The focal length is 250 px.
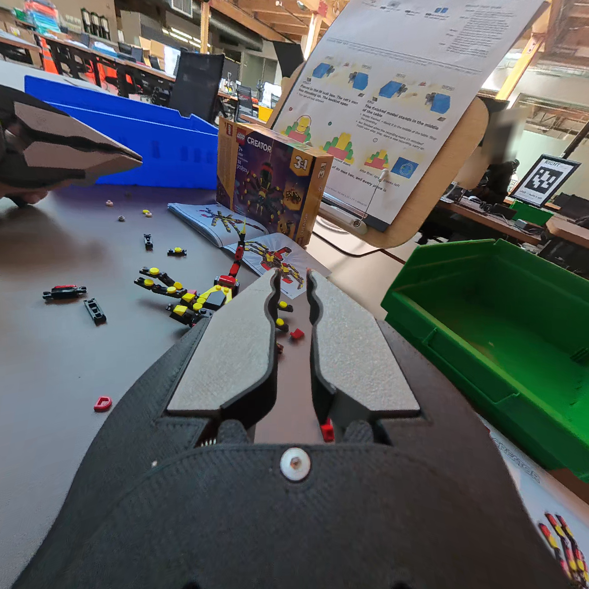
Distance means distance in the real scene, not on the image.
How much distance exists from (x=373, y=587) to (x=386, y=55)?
0.566 m

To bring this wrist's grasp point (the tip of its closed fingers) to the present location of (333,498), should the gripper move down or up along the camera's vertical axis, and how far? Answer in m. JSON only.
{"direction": "down", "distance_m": 0.051}

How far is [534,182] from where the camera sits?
182.8 cm

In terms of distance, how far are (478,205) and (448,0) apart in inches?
66.70

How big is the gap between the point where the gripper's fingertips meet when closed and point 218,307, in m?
0.104

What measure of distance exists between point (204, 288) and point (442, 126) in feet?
1.287

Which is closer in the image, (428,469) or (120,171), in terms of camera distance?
(428,469)

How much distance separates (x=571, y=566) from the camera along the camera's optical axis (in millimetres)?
154

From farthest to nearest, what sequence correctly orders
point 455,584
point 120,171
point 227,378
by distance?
point 120,171, point 227,378, point 455,584

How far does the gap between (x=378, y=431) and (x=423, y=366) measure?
0.089 ft

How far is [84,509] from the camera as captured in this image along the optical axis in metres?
0.047

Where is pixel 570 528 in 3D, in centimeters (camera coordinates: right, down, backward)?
(19.1, 16.2, -17.1)

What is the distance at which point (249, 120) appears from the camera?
2253mm

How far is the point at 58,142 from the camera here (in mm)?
250

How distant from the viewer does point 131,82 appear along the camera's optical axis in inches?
154.98

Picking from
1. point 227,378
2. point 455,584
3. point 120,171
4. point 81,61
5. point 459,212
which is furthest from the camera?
point 81,61

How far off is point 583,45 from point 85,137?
7.487 meters

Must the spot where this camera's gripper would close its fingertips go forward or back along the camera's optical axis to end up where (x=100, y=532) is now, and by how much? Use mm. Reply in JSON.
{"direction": "back", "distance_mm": 112}

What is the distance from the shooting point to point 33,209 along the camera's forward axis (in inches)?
11.85

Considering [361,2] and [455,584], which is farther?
[361,2]

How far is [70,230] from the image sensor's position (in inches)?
11.31

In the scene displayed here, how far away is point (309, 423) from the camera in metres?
0.186

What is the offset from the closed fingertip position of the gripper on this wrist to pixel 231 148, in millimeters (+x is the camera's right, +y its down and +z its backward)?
(-101, -221, -245)

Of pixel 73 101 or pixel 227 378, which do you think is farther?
pixel 73 101

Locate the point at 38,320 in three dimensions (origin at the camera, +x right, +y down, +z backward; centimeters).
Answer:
(-19.9, 2.0, -19.2)

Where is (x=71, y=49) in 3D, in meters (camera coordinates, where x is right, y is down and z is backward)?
(-3.647, -4.008, -4.039)

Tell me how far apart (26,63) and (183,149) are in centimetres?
301.2
